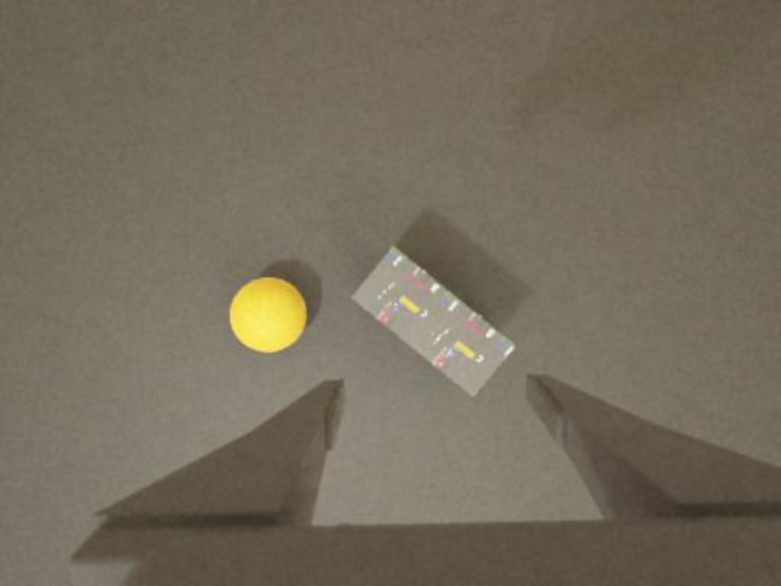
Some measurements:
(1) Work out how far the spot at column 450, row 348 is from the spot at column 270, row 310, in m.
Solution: 0.14
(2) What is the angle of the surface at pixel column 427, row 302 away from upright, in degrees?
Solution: 90
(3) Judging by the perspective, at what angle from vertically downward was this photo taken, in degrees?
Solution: 2
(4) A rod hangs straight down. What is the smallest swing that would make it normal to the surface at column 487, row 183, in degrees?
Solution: 0
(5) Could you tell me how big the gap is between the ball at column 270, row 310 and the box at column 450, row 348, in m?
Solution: 0.05
